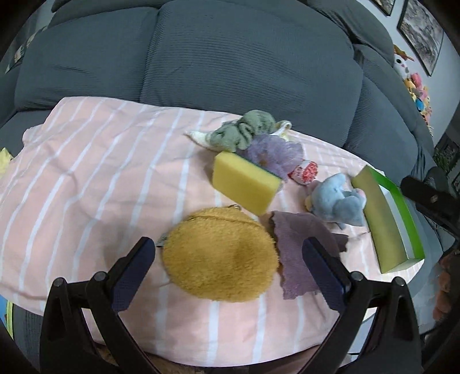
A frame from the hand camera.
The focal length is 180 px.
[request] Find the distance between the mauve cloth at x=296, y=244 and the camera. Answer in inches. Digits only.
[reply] 8.0
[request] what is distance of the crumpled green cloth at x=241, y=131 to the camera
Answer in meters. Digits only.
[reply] 0.234
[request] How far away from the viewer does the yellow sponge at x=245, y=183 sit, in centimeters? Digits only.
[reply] 23.6
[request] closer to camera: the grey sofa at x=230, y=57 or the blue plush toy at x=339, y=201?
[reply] blue plush toy
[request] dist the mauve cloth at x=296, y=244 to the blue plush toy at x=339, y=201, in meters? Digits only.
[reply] 0.102
